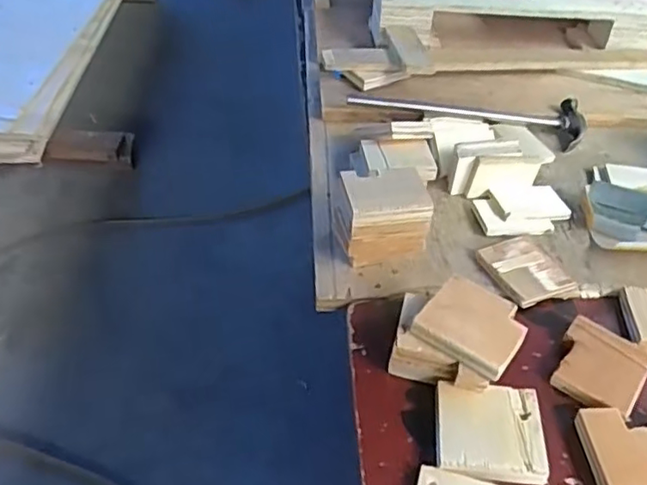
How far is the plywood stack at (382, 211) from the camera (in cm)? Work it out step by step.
Edges: (332, 212), (433, 212)
Actual size: about 11.9 cm
Size in pixels = 433 - 332 = 101 px
Focal length: about 620 px
Depth = focal length * actual size / size in pixels = 620 * 11.9 / 101 = 73.0 cm
